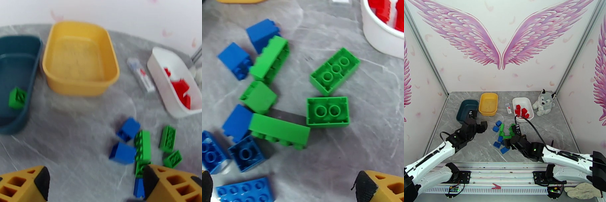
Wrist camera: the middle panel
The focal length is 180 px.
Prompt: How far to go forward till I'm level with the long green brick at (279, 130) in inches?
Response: 3.5 inches

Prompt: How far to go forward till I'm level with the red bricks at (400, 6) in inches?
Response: 7.9 inches

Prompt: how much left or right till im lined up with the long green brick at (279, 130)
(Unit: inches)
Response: 0.2 inches left

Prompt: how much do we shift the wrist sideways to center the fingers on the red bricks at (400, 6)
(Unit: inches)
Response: 7.7 inches right

